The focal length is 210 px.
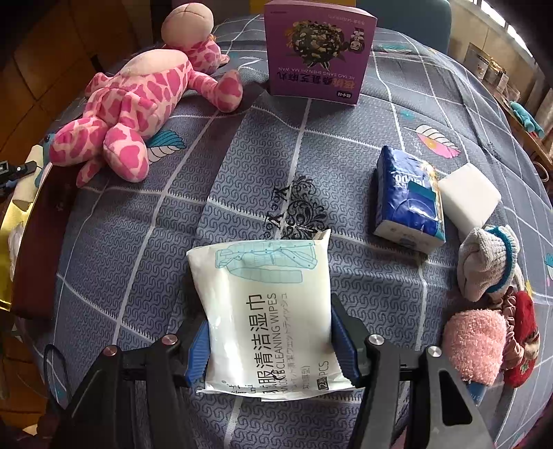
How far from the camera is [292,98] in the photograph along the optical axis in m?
0.199

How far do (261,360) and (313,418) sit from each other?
0.055 m

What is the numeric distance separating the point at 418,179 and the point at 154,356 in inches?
7.26

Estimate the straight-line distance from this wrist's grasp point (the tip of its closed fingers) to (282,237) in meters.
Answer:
0.040

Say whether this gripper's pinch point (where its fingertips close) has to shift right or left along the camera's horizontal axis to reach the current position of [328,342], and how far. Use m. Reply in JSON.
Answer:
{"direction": "right", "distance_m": 0.026}

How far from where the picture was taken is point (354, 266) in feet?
0.412

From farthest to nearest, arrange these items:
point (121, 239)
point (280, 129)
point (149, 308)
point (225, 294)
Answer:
point (280, 129) > point (121, 239) > point (149, 308) > point (225, 294)

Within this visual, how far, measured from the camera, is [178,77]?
0.160 m

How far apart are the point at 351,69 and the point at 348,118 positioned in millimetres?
56

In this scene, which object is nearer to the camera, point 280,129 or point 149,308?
point 149,308

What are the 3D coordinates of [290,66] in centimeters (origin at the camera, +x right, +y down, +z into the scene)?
(2.0, -17.9, 16.2)

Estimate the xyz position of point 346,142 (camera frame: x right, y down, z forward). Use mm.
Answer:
(68, -90, 171)

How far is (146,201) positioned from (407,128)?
276 millimetres

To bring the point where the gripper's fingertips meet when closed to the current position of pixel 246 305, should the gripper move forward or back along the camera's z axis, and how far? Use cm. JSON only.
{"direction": "back", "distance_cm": 3.3}

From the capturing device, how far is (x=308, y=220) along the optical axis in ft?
0.459

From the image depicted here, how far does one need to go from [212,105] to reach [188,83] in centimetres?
5.5

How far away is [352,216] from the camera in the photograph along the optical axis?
0.464ft

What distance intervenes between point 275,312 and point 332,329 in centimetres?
2.9

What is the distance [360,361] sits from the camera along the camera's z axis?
65mm

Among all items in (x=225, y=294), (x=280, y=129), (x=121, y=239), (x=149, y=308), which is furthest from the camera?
(x=280, y=129)

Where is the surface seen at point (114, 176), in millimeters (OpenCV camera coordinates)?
(-165, -68, 170)

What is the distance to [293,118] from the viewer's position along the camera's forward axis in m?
0.184

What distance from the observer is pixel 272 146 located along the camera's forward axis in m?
0.158

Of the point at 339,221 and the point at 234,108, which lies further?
the point at 234,108

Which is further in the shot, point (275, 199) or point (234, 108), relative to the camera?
point (234, 108)

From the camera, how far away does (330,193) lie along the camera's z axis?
0.487 ft

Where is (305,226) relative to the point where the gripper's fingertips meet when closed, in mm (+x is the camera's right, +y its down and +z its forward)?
(21, -47, 9)
